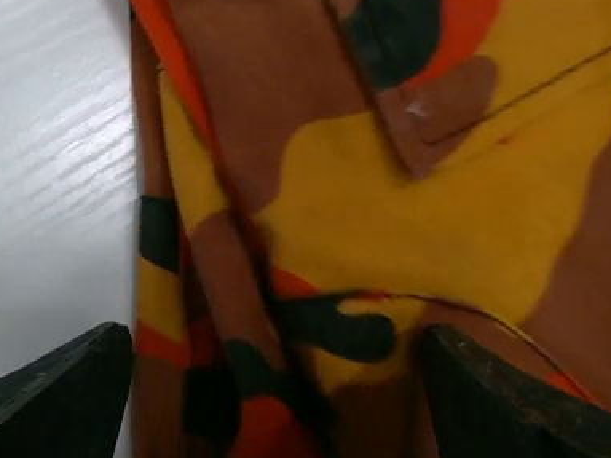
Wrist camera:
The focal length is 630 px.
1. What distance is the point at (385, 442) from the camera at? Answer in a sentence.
The point at (385, 442) is at a depth of 144 mm.
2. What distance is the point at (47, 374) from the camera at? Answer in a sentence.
The point at (47, 374) is at a depth of 105 mm.
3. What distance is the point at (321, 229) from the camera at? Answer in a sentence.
The point at (321, 229) is at a depth of 145 mm.
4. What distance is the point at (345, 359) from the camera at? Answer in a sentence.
The point at (345, 359) is at a depth of 143 mm.
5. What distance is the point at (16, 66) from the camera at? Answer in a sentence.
The point at (16, 66) is at a depth of 152 mm.
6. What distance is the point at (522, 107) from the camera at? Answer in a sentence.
The point at (522, 107) is at a depth of 164 mm.
